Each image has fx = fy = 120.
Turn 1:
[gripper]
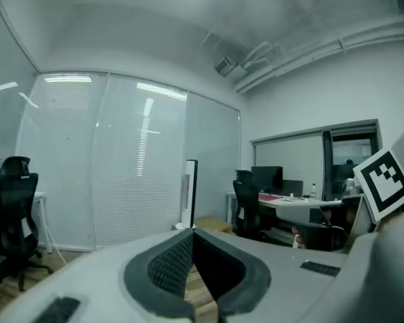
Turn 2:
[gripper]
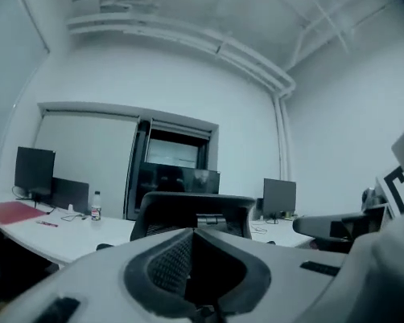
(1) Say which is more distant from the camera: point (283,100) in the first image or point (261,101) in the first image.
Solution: Comparing how far point (283,100) in the first image and point (261,101) in the first image are from the camera, the farther is point (261,101) in the first image.
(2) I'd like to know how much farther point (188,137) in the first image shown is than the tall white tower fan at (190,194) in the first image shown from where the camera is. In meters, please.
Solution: From the camera, point (188,137) in the first image shown is more distant than the tall white tower fan at (190,194) in the first image shown by 0.40 m.
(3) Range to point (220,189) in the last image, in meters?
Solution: Seen from the camera, point (220,189) in the last image lies at a depth of 1.19 m.
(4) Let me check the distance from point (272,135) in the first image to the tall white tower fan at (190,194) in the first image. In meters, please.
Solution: The estimated distance from the tall white tower fan at (190,194) in the first image to point (272,135) in the first image is 1.78 m.
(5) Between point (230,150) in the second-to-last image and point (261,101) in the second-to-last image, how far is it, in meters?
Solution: The segment joining point (261,101) in the second-to-last image and point (230,150) in the second-to-last image has a length of 1.25 m.
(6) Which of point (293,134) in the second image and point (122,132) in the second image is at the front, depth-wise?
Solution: Of point (293,134) in the second image and point (122,132) in the second image, nearest the camera position is point (122,132) in the second image.
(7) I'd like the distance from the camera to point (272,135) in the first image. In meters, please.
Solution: Point (272,135) in the first image is at a depth of 2.04 m.
